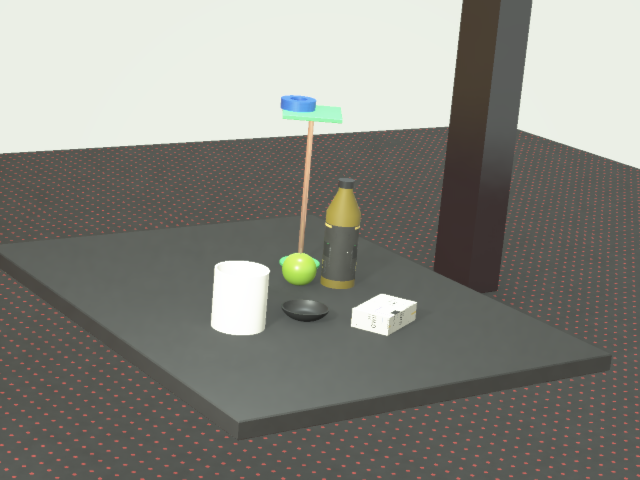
camera to the mug located at (240,297) distance pls

2.49 meters

Determine whether the bowl located at (305,309) is positioned farther from the camera than pixel (231,236).

No

depth of pixel (345,475)

4.12 meters

what depth is pixel (412,306) at

2.63 meters

